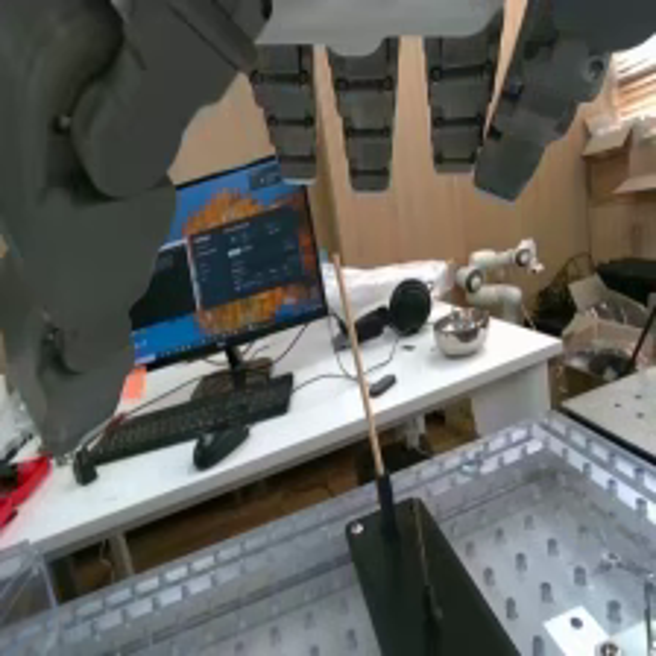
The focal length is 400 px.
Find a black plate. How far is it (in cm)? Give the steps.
Position in the image: (431, 587)
Endpoints: (372, 628), (463, 570)
Span in pixels = √((463 − 372)² + (628 − 570)²) = 108 px
Real span ≈ 6.9 cm
Distance from the camera = focal length × real span / span in pixels = 400 × 6.9 / 108 = 25.6 cm
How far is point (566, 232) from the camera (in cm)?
296.5
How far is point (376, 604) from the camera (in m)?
0.263
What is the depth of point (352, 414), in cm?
71.0
